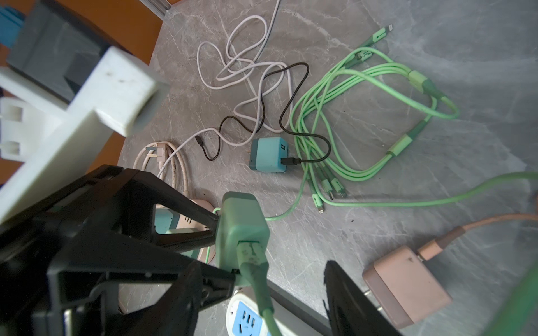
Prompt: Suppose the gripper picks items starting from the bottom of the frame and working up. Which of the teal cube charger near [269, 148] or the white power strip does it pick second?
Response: The teal cube charger.

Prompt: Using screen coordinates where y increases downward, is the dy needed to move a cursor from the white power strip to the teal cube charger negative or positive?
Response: Negative.

